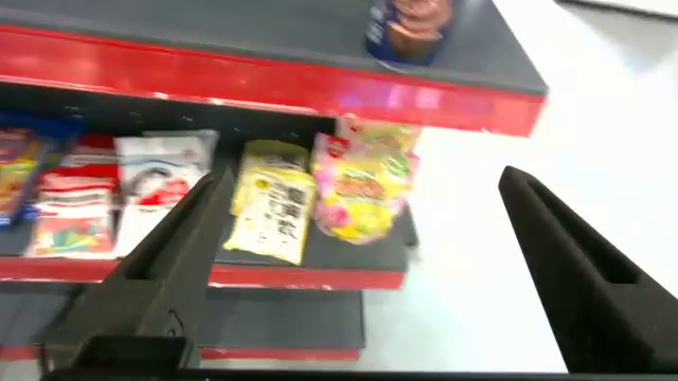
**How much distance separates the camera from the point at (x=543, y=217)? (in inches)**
Around 3.8 in.

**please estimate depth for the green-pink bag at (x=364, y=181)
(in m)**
Around 0.581 m.

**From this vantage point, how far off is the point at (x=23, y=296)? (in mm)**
Around 876 mm.

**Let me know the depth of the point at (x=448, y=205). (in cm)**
Around 140.8 cm.

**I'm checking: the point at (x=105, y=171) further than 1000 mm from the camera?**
No.

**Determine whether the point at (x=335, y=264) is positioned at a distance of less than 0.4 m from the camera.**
No.

